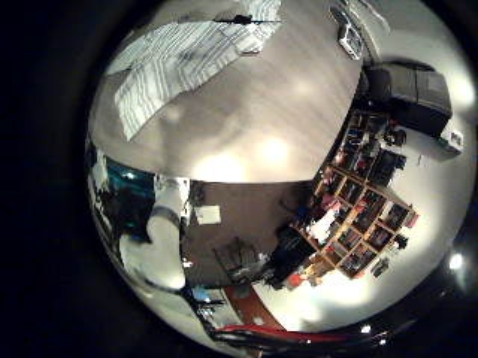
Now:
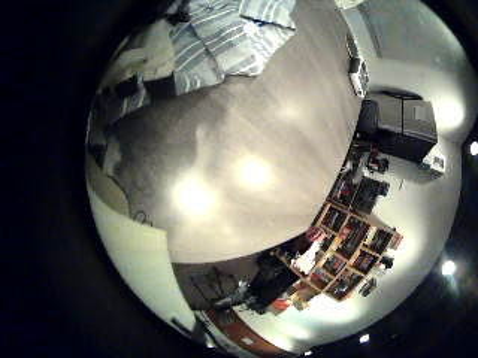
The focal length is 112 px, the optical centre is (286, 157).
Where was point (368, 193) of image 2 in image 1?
[385, 166]
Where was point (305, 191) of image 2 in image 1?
[304, 133]
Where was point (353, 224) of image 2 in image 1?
[369, 197]
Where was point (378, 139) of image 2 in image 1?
[394, 110]
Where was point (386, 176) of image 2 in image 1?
[403, 150]
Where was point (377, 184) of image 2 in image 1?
[394, 156]
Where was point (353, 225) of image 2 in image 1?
[369, 199]
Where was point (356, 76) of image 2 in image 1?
[344, 41]
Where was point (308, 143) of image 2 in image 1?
[300, 91]
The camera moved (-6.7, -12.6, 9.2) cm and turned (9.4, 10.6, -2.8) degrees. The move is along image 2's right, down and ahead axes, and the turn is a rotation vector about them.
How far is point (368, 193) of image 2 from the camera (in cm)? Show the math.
Same point in image 1: (385, 166)
Lens distortion: too large to triangulate
Depth ~ 148.6 cm
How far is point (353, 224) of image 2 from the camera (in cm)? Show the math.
Same point in image 1: (369, 197)
Lens distortion: too large to triangulate
Depth ~ 149.1 cm
